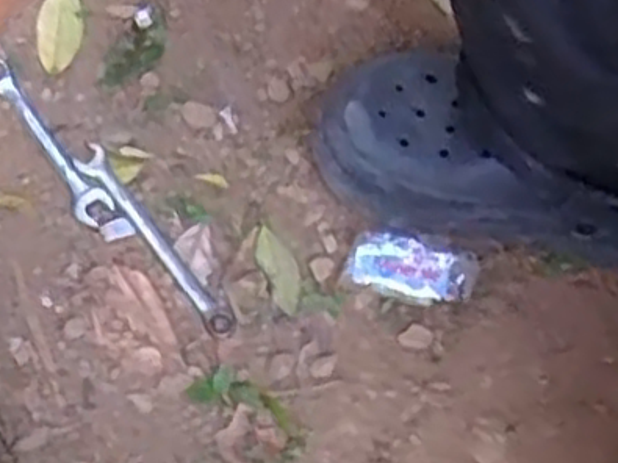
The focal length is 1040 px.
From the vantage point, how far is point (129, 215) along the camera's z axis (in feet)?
2.291

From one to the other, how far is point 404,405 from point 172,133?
243 mm

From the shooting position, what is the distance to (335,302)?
68.8 cm

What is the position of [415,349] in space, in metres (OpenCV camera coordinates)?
(0.069, 0.076, 0.676)

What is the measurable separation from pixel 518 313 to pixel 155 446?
0.822 ft

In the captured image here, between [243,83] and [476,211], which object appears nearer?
[476,211]

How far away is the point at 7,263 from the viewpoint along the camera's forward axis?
68.2 centimetres

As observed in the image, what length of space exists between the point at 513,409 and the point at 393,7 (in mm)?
299

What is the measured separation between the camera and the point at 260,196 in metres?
0.710

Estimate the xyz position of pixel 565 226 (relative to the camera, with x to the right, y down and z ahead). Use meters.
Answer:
(0.156, -0.003, 0.641)

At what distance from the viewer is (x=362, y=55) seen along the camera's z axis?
29.39 inches

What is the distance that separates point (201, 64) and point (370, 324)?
0.221m

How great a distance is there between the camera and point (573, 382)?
682 millimetres

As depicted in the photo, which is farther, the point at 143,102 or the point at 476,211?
the point at 143,102

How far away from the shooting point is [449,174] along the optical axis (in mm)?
653

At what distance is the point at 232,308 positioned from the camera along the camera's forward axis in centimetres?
68.3

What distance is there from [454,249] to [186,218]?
0.588ft

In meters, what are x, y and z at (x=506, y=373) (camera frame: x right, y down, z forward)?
(0.127, 0.091, 0.677)

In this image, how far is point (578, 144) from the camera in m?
0.578
